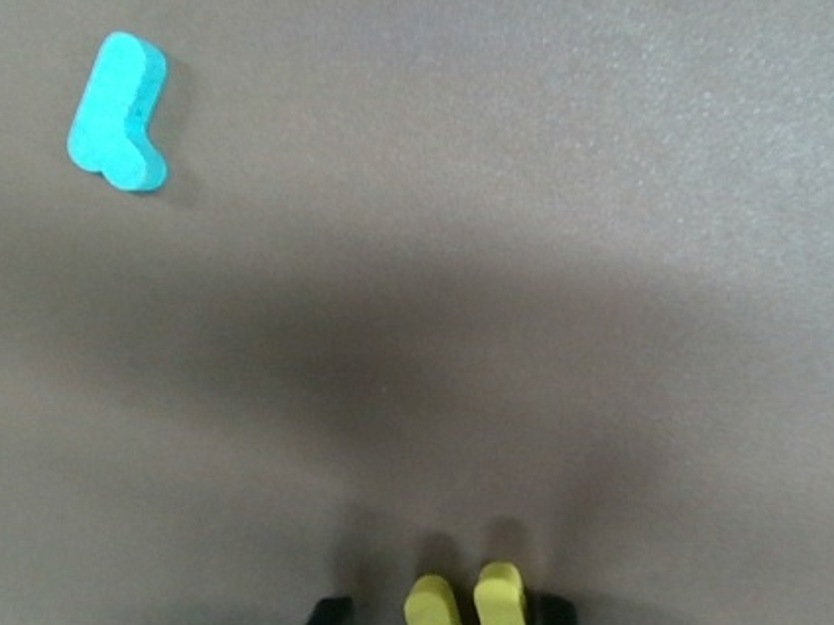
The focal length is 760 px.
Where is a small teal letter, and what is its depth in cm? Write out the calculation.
Position in the image: (120, 113)
Endpoints: (118, 32), (118, 189)
Apparent span = 189 − 32 = 157 px
Actual span ≈ 2.8 cm
Distance = focal length × actual span / apparent span = 760 × 2.8 / 157 = 13.6 cm
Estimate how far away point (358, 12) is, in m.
0.14
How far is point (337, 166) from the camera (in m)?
0.14
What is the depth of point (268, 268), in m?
0.15
